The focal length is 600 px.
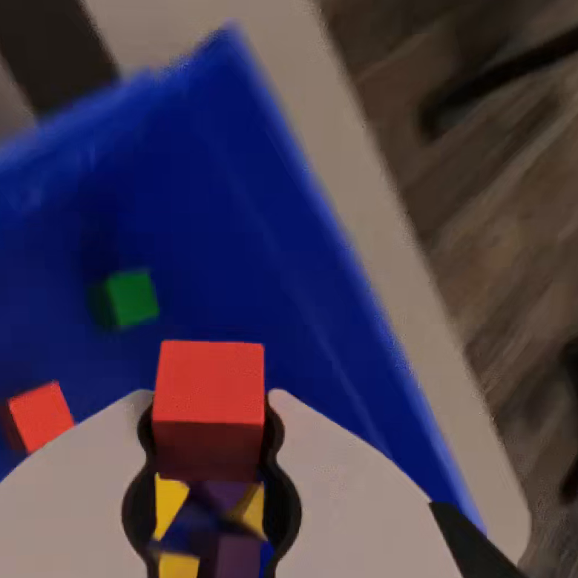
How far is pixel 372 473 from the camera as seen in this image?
9.9 cm

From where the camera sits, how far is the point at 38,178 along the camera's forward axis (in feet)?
0.561

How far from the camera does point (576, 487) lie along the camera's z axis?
205.0 centimetres

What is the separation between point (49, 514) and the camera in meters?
0.081

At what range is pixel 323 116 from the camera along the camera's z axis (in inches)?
14.69

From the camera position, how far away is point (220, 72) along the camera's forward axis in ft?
0.650

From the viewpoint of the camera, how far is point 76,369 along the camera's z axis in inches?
9.47

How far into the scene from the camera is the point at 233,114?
204mm

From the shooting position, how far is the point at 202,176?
0.733ft
